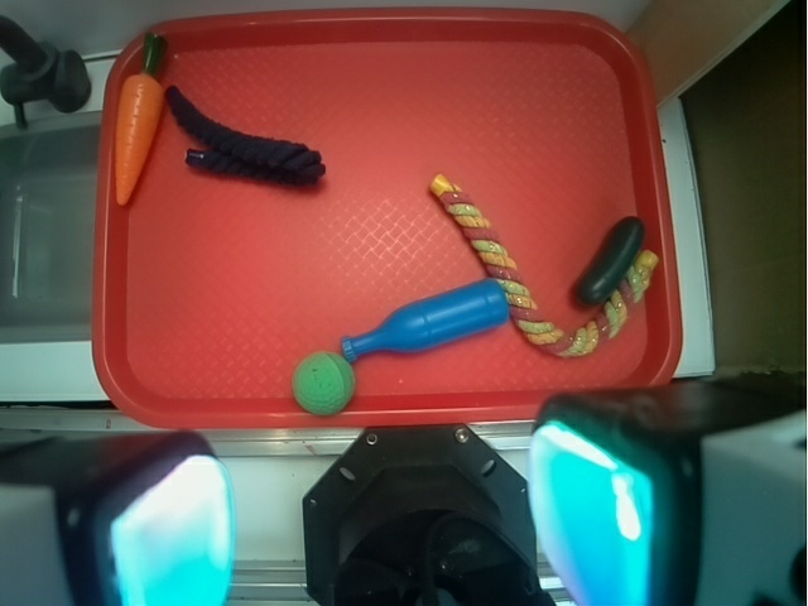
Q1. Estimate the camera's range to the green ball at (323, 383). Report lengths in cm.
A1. That's 25.7cm.

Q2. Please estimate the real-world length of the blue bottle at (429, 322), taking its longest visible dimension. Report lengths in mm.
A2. Approximately 110mm.

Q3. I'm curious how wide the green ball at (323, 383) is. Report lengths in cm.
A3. Around 3.9cm across.

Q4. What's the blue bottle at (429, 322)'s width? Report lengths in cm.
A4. Around 3.2cm, I'd say.

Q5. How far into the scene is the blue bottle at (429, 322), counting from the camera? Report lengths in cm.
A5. The camera is 26.3cm from the blue bottle at (429, 322).

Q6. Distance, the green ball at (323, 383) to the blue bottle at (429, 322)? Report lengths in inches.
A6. That's roughly 3.0in.

